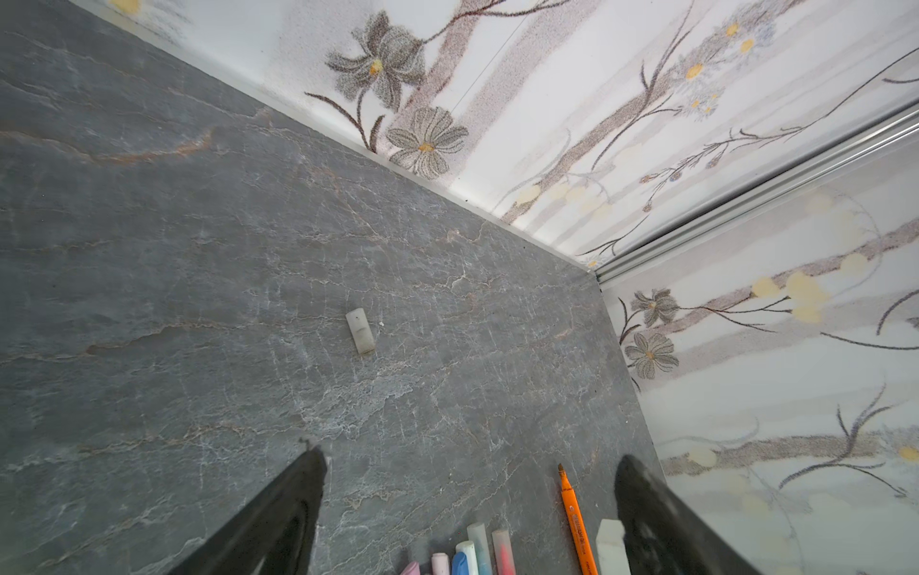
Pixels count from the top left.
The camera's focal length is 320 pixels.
Q1. Up or down from the gripper's aim in the wrist cam: how far to the translucent whitish pen cap @ (499, 535)?
(A) 23.3 cm down
(B) 23.3 cm up
A1. (A)

Q2. Tell me the sideways distance I'd have to cover to line up with the translucent whitish pen cap @ (499, 535).
(A) 2.9 cm to the right
(B) 2.9 cm to the left
A2. (A)

Q3. Along the viewing direction, how far away is the translucent whitish pen cap @ (499, 535)?
(A) 20.7 cm
(B) 29.1 cm
A3. (B)

